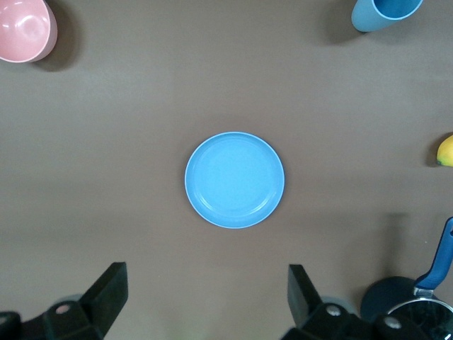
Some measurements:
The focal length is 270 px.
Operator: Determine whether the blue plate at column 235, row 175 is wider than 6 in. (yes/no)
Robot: Yes.
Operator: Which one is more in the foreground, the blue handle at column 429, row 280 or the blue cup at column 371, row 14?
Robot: Pretty sure it's the blue cup.
